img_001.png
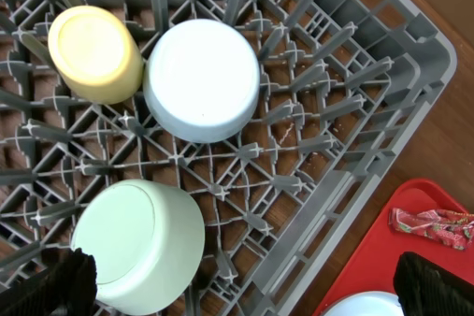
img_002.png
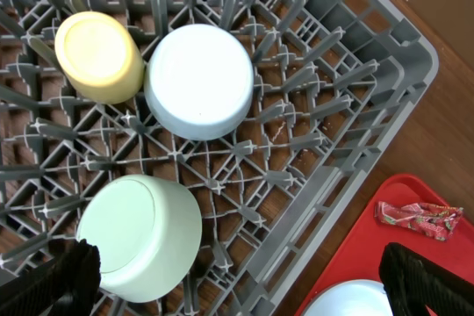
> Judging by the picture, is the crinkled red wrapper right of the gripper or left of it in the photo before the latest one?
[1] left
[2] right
2
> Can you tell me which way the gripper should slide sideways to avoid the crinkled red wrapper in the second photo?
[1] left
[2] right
1
